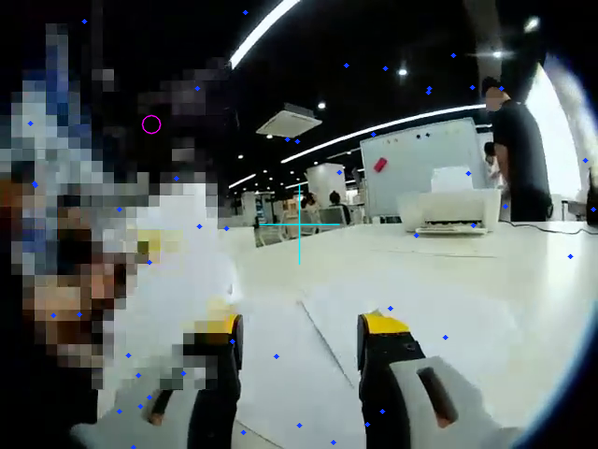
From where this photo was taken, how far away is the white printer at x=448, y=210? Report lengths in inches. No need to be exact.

22 in

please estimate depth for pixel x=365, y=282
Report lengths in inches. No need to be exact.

12 in

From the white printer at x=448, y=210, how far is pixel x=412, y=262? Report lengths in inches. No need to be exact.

16 in

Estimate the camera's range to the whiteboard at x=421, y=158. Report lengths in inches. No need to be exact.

40 in

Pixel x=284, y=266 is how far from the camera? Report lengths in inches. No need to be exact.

18 in

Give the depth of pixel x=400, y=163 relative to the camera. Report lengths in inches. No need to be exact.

44 in

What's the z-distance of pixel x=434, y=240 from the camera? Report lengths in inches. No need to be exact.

19 in

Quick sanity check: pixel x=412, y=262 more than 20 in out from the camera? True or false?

false

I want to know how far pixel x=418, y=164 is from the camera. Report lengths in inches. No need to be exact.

41 in

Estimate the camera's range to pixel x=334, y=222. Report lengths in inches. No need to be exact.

117 in

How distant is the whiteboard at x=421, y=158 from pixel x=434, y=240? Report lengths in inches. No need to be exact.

31 in

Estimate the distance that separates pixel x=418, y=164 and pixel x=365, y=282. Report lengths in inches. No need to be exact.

43 in

